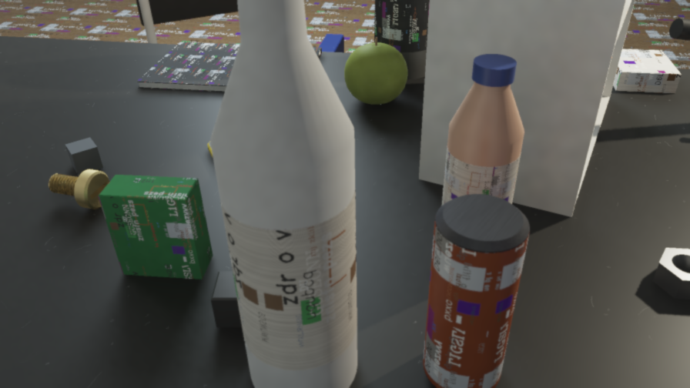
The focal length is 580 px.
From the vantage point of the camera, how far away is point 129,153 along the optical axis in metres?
0.666

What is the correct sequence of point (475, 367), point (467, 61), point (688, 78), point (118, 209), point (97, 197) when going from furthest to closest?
point (688, 78)
point (97, 197)
point (467, 61)
point (118, 209)
point (475, 367)

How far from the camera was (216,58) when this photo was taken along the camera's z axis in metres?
0.880

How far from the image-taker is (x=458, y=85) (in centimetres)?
53.4

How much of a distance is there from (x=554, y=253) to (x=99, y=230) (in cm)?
41.6

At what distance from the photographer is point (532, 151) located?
1.749ft

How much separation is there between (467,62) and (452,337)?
0.266 m

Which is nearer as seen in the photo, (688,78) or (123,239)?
(123,239)

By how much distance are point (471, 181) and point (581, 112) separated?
13.3cm

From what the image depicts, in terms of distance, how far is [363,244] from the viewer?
0.522 m

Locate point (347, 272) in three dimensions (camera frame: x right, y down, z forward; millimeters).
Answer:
(2, 46, 339)

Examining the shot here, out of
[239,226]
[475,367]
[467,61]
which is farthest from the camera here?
[467,61]

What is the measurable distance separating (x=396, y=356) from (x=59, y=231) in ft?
1.125

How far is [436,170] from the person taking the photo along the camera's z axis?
23.36 inches

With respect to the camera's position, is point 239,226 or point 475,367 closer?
point 239,226

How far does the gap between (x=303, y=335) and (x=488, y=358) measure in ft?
0.384

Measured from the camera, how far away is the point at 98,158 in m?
0.633

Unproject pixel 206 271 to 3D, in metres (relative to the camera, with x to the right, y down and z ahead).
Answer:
(-0.118, 0.066, 0.496)

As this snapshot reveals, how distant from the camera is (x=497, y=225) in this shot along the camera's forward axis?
0.323 meters

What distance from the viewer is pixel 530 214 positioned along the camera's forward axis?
0.554 metres

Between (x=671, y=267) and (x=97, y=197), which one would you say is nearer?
(x=671, y=267)

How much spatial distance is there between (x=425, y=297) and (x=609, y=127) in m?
0.378

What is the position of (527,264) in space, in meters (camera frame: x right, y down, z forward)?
(0.156, 0.060, 0.495)
